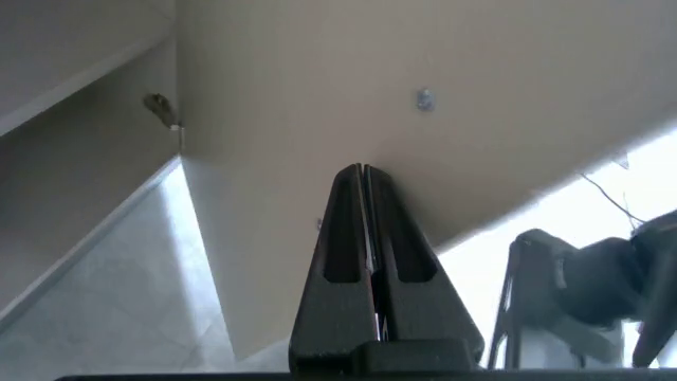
| camera-to-spot at column 165, row 289 distance | 65.9 cm |
| the spot at column 111, row 273 depth value | 63.9 cm |
| depth to the spot at column 124, row 276 | 64.5 cm |
| farther target (the spot at column 25, row 323, the spot at column 187, row 239) | the spot at column 187, row 239 |
